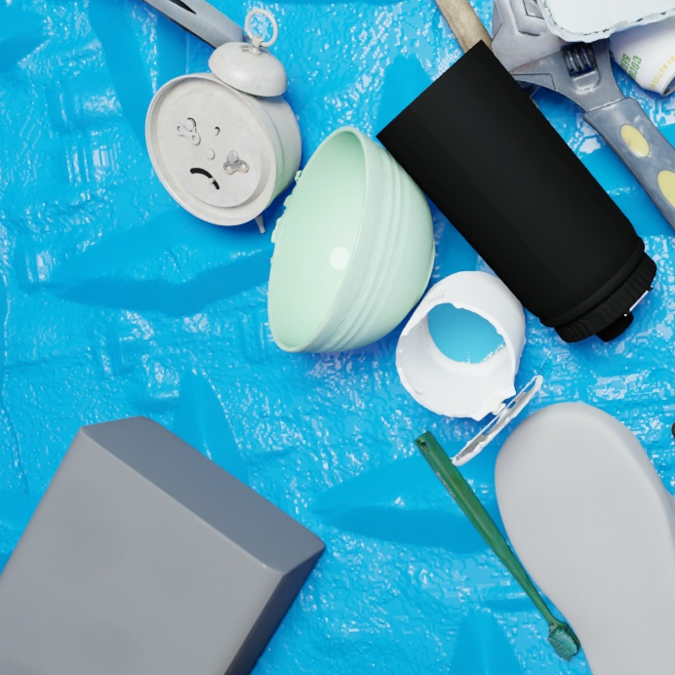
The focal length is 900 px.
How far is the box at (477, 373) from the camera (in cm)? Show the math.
Edge pixels: (427, 291), (511, 421)
Physical size parallel to the image plane: about 9.6 cm
Size in the image = sqrt((511 - 427)^2 + (421 - 291)^2) = 155 px
Depth = focal length * physical size / size in the image = 900 * 9.6 / 155 = 55.7 cm
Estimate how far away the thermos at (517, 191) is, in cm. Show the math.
Edge pixels: (427, 88), (629, 322)
Physical size parallel to the image plane: about 19.5 cm
Size in the image = sqrt((629 - 427)^2 + (322 - 88)^2) = 309 px
Depth = focal length * physical size / size in the image = 900 * 19.5 / 309 = 56.8 cm
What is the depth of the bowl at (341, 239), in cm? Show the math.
Edge pixels: (351, 127), (351, 350)
Physical size parallel to the image plane: about 14.9 cm
Size in the image = 350 - 127 = 223 px
Depth = focal length * physical size / size in the image = 900 * 14.9 / 223 = 60.1 cm
